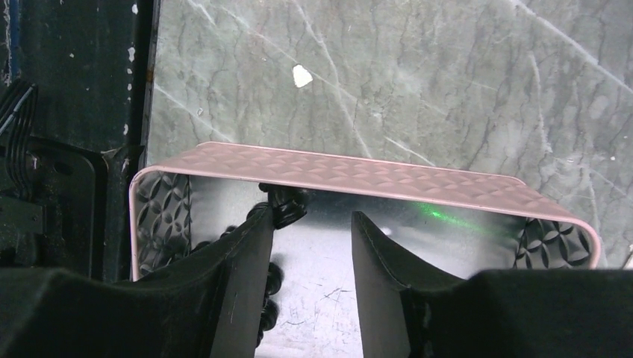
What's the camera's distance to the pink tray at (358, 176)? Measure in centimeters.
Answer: Its depth is about 12.6 centimeters.
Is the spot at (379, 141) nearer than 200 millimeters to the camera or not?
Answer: yes
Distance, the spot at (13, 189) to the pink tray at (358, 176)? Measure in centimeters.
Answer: It's about 19.1 centimeters.
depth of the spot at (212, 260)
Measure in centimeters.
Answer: 8.6 centimeters, roughly.
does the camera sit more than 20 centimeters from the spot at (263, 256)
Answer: no
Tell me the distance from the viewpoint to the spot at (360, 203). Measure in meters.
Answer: The spot at (360, 203) sits about 0.163 meters away.
